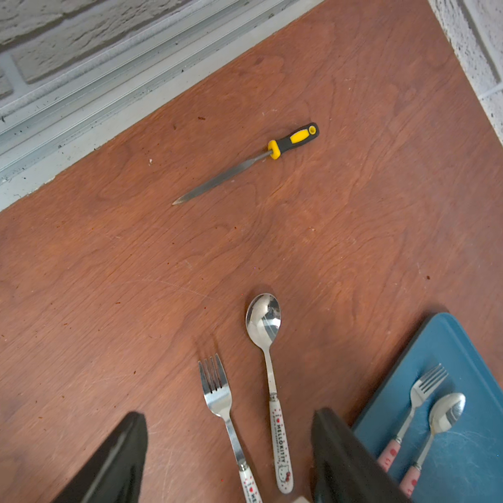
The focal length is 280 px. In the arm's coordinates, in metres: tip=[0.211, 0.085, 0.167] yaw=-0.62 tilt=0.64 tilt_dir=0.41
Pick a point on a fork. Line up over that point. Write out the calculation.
Fork: pixel (211, 371)
Spot straight below the gripper: (166, 330)
Offset right in the picture ≈ 0.042 m
Offset up in the picture ≈ -0.038 m
Picture right, in the arm's axes = (cos(yaw), sin(yaw)) = (cos(-0.62), sin(-0.62)) = (0.814, -0.581)
Picture up, in the arm's axes = (-sin(yaw), cos(yaw)) = (0.581, 0.814)
Move = offset right * picture right + offset up * picture up = 0.042 * (0.814, -0.581) + (-0.038) * (0.581, 0.814) = (0.012, -0.055) m
Target = tip + move = (0.211, 0.085) + (0.012, -0.055) = (0.223, 0.030) m
Distance to move = sqrt(0.012^2 + (-0.055)^2) = 0.056 m
Lined up before moving (within 0.02 m)? 0.056 >= 0.02, so no
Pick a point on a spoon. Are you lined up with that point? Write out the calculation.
Spoon: pixel (264, 308)
Spot straight below the gripper: (166, 330)
Offset right in the picture ≈ 0.087 m
Offset up in the picture ≈ 0.016 m
Picture right, in the arm's axes = (cos(yaw), sin(yaw)) = (cos(-0.62), sin(-0.62)) = (0.814, -0.581)
Picture up, in the arm's axes = (-sin(yaw), cos(yaw)) = (0.581, 0.814)
Move = offset right * picture right + offset up * picture up = 0.087 * (0.814, -0.581) + 0.016 * (0.581, 0.814) = (0.080, -0.038) m
Target = tip + move = (0.211, 0.085) + (0.080, -0.038) = (0.291, 0.047) m
Distance to move = sqrt(0.080^2 + (-0.038)^2) = 0.089 m
Lined up (within 0.02 m)? 0.089 >= 0.02, so no
